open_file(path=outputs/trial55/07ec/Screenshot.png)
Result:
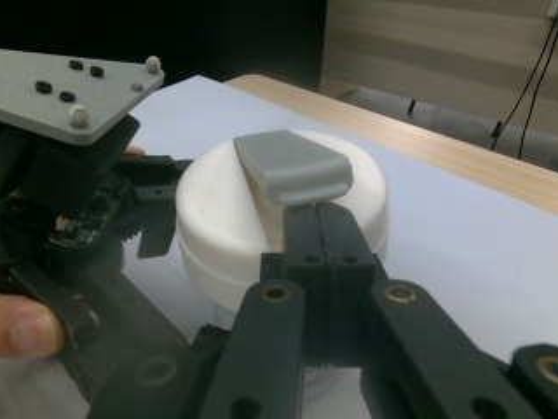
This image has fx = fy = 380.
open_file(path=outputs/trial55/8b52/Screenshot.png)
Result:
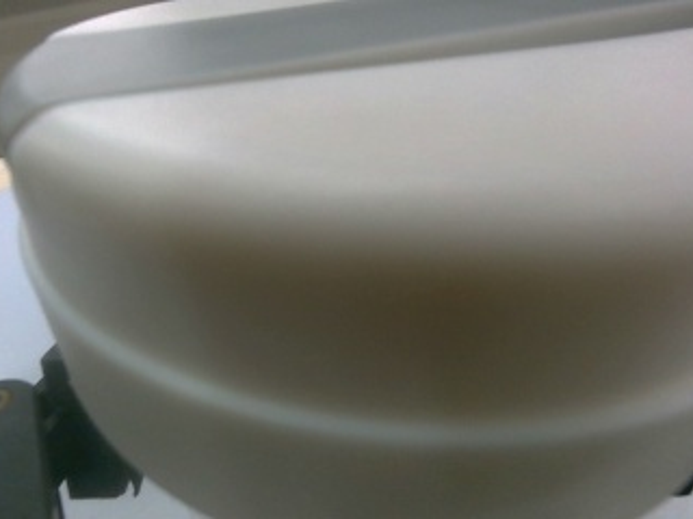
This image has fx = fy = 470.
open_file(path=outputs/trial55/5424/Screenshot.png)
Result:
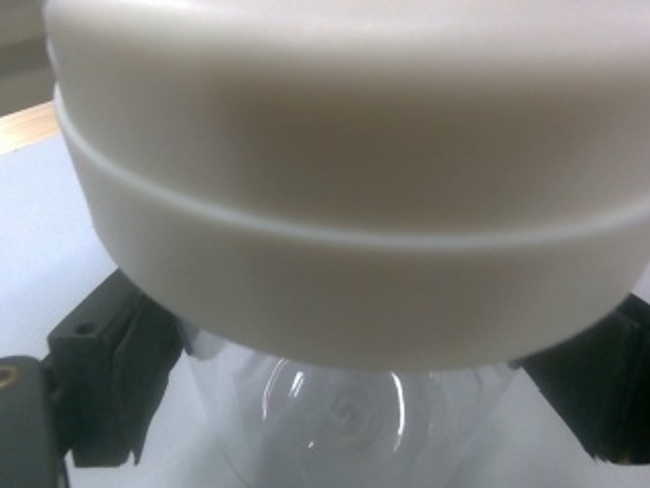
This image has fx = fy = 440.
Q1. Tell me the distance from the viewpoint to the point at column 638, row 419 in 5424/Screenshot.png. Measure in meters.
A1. Approximately 0.069m.

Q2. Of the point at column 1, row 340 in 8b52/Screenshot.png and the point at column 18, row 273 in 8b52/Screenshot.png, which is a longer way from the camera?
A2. The point at column 18, row 273 in 8b52/Screenshot.png.

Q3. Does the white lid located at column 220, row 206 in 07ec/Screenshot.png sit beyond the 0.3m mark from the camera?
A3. No.

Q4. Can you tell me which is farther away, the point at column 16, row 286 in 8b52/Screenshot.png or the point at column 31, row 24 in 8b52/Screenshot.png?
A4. The point at column 31, row 24 in 8b52/Screenshot.png.

